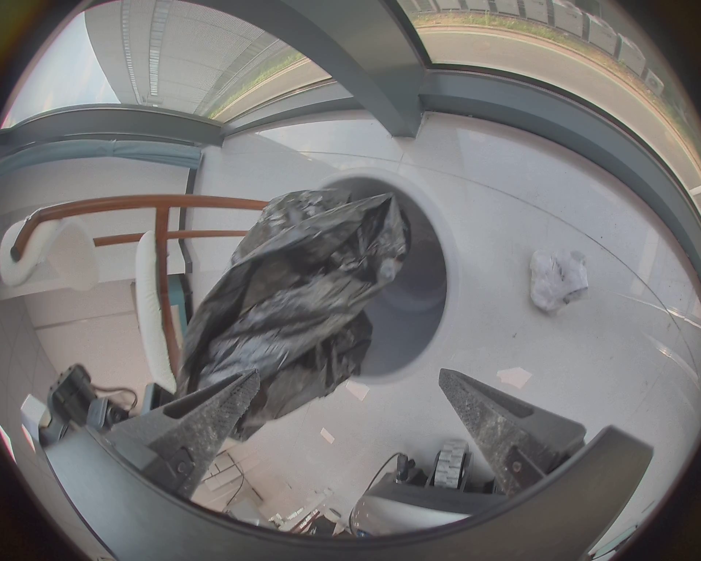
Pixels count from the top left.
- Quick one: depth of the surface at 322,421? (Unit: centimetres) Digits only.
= 62.9
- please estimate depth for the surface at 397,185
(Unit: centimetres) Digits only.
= 14.6
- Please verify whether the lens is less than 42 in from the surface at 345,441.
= Yep
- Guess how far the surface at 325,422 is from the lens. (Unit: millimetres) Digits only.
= 619
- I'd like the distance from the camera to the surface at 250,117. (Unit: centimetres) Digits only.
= 67.6
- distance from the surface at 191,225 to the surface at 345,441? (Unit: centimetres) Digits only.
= 238.6
